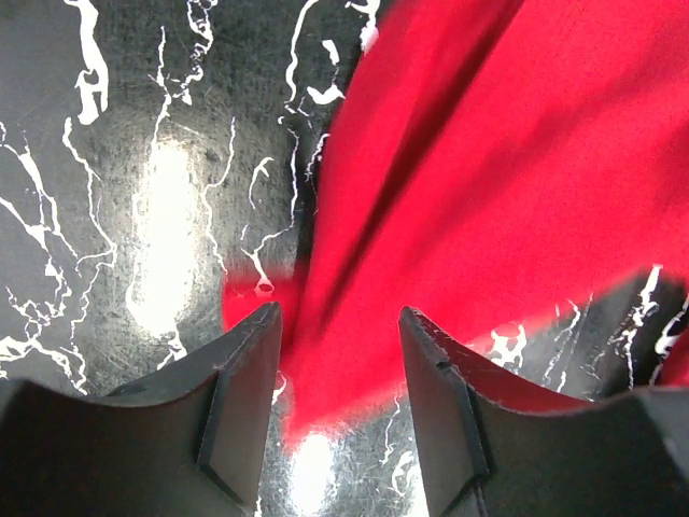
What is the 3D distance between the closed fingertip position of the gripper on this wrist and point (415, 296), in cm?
9.3

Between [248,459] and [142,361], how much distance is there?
16.5 centimetres

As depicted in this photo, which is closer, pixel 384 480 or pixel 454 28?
pixel 454 28

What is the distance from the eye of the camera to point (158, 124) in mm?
201

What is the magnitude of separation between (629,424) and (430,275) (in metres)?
0.195

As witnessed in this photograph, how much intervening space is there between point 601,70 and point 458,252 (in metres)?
0.115

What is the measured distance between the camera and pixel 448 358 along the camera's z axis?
0.095 meters

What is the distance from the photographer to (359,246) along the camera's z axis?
8.68 inches

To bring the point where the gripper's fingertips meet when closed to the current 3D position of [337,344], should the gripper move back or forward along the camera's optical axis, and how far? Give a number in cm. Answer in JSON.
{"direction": "forward", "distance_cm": 8.7}

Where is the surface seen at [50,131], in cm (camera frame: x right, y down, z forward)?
(-13.9, -6.1, 19.5)

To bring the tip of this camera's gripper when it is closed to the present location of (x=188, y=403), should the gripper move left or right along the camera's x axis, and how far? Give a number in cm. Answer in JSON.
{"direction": "left", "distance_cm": 2.2}

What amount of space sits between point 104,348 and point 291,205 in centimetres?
13.2

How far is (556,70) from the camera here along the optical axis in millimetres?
207

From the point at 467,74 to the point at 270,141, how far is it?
10.3 cm

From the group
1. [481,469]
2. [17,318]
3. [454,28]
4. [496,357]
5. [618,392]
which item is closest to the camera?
[481,469]

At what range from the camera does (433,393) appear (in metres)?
0.099

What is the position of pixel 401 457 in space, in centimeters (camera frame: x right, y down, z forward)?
(3.8, 13.6, 29.1)

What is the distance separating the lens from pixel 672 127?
0.716 ft

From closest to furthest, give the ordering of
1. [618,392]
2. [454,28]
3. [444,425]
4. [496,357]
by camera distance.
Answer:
1. [444,425]
2. [454,28]
3. [496,357]
4. [618,392]

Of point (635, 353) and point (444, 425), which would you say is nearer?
point (444, 425)

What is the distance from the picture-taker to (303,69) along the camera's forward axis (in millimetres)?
204

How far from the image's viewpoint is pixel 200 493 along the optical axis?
72 millimetres

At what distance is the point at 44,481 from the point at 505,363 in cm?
28.1

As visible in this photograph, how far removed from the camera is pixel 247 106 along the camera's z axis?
0.673 feet

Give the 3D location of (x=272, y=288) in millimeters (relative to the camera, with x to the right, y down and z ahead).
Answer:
(-41, 14, 237)

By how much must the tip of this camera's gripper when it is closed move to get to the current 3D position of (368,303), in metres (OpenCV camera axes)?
(0.014, 0.003, 0.081)
